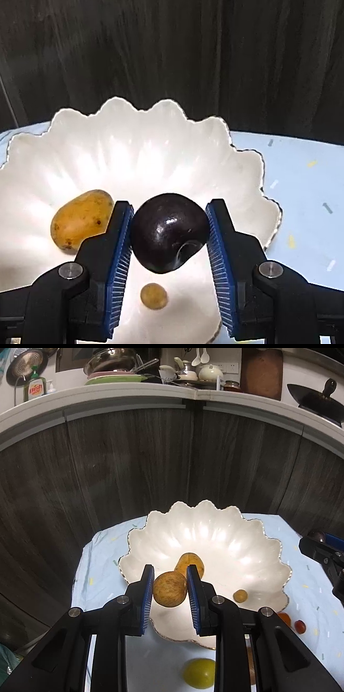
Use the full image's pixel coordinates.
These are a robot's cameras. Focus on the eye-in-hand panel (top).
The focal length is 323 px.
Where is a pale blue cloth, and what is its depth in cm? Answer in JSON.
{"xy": [330, 198], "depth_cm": 32.2}
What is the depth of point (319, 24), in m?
0.41
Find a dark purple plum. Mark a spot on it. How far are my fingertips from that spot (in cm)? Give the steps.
Where the fingertips would meet: at (170, 215), depth ≈ 12.9 cm
Dark purple plum: at (169, 232), depth ≈ 9.9 cm
Ahead = object depth - fingertip depth = 9.9 - 12.9 = -3.0 cm
Right of the fingertips ≈ -0.1 cm
Down from the fingertips ≈ -0.3 cm
Total distance = √(ahead² + right² + down²) = √((-3.0)² + (-0.1)² + (-0.3)²) = 3.0 cm
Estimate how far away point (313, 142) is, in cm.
39.3
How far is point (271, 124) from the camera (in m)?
0.60
